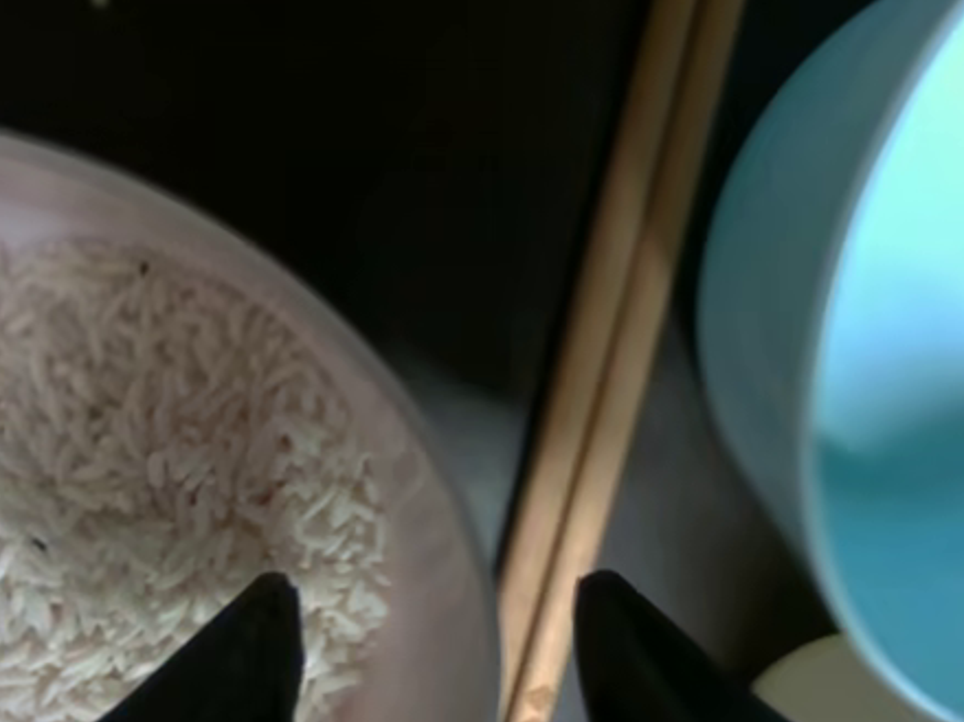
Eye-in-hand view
Input: How far is the rice laterally from where the fingertips are, in cm? Reply in plain English.
Output: The left/right gap between the gripper fingers and the rice measures 6.0 cm to the left.
Input: gap between jaw tips and the light blue bowl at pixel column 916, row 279, in cm? Reply in plain English.
Output: The light blue bowl sits 10.4 cm from the gripper's fingertips.
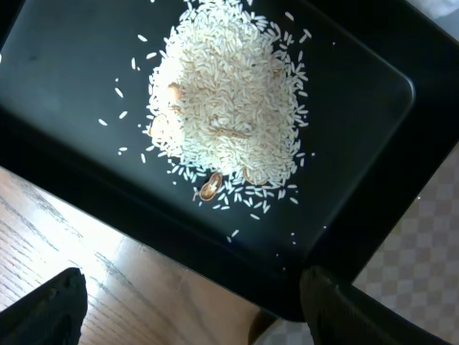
Input: How far is the black tray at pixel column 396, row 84 laterally from where the fingertips are, in cm? Reply in plain English.
Output: The left/right gap between the gripper fingers and the black tray measures 13.9 cm to the right.
